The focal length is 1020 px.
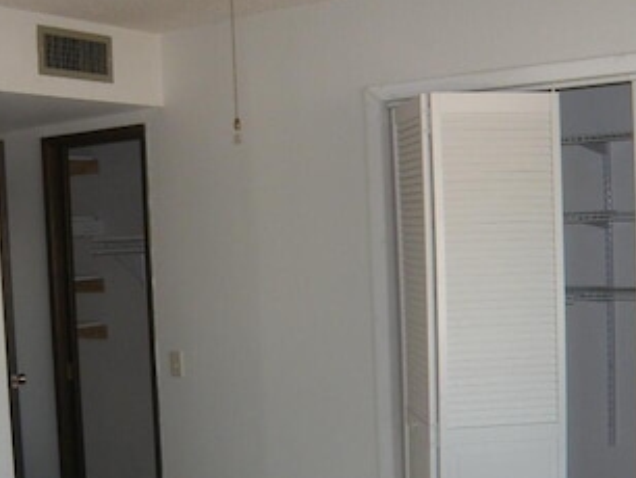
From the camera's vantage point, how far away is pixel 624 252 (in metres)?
4.13

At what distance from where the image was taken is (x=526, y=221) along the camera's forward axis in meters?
3.50

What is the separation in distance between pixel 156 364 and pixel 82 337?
4.55 feet

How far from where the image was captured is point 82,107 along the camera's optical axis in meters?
4.35

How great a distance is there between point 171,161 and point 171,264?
457mm

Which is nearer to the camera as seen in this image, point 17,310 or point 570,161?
point 570,161

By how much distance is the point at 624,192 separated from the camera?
4143 mm

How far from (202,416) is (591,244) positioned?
1.77 m

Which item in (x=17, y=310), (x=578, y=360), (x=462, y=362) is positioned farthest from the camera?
(x=17, y=310)

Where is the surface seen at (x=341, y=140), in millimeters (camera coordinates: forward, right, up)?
(3991, 88, 377)

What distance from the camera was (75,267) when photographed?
561cm

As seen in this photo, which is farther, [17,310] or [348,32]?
[17,310]

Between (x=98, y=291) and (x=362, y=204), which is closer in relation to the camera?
(x=362, y=204)

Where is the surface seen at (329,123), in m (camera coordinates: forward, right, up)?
(4.02, 0.04, 0.44)

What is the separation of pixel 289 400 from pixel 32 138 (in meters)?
1.89

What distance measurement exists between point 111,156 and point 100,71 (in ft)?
5.00

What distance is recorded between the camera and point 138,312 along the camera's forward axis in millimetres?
5604

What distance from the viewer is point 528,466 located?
351 cm

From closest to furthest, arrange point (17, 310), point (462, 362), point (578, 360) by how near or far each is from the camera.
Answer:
point (462, 362) < point (578, 360) < point (17, 310)

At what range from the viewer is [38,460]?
5035 mm

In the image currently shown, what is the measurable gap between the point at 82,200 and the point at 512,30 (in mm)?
2963

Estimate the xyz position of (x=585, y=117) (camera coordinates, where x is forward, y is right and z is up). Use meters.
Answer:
(4.20, 1.05, 0.48)

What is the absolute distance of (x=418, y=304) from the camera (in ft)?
11.8
